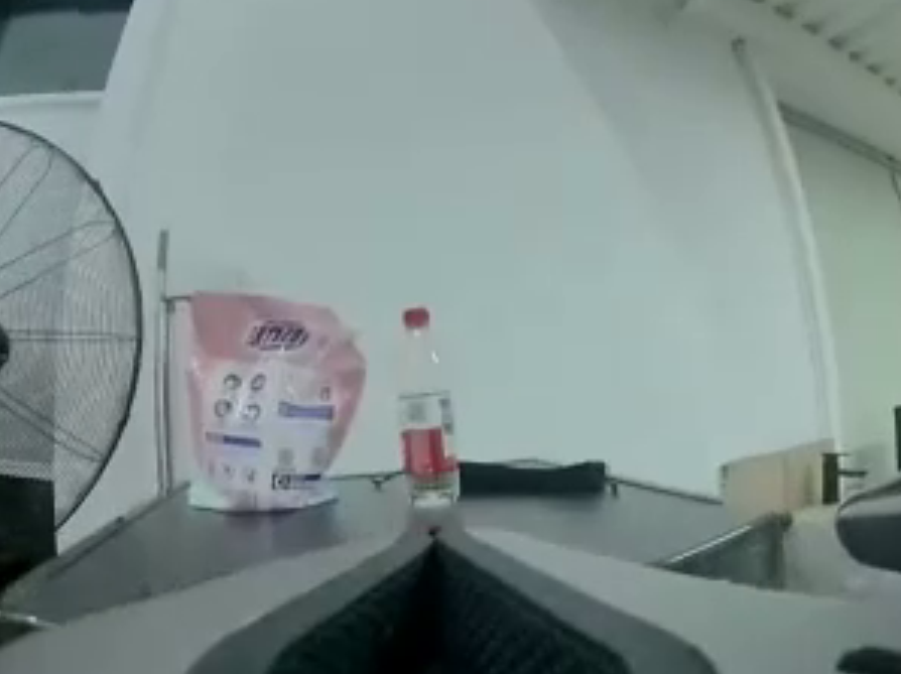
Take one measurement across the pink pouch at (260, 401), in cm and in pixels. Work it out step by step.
Physical span: about 20.2 cm
Endpoints: (188, 401), (358, 401)
Span in the image = 358 - 188 = 170 px
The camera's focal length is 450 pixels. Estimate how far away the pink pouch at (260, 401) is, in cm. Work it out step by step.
Distance from the camera = focal length * physical span / span in the image = 450 * 20.2 / 170 = 53.5 cm
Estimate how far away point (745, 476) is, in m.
1.19
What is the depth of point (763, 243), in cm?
143.0
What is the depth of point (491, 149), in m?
1.19
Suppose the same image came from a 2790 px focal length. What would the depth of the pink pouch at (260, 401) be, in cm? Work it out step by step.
Distance from the camera = focal length * physical span / span in the image = 2790 * 20.2 / 170 = 331.5 cm
